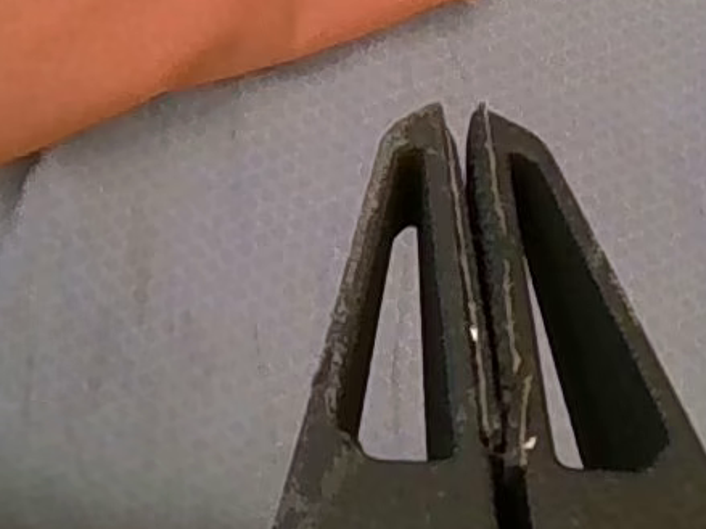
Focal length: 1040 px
Estimate depth: the surface at 114,415. Give it in m. It's roughly 0.347 m from the lens.
how far away is the surface at 640,258 from the camera in this shot
Give it in m. Roughly 0.347 m.
What's the range from the camera to the surface at 579,16, in m? 0.381 m.
Depth reading at the surface at 656,489, in m? It's 0.090 m away.
Range to the surface at 705,270, in m? Somewhere near 0.344 m.
Estimate depth: the surface at 262,341. Give it in m. It's about 0.350 m away.
